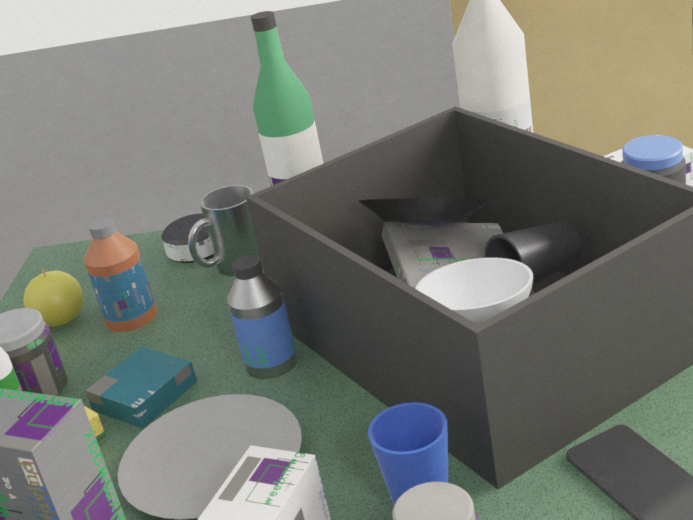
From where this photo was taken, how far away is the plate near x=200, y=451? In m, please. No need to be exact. 1.1 m.
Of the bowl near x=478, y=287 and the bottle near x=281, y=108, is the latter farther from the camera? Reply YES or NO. YES.
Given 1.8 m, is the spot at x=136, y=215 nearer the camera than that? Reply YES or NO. NO.
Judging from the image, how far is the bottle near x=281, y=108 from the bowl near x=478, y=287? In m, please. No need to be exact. 0.4 m.
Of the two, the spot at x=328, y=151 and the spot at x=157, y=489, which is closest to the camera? The spot at x=157, y=489.
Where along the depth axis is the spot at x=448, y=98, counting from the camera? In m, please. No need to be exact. 4.0 m.
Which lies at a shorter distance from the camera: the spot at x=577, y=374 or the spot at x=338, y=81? The spot at x=577, y=374.
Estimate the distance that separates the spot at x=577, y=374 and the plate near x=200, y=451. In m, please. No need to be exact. 0.4 m.
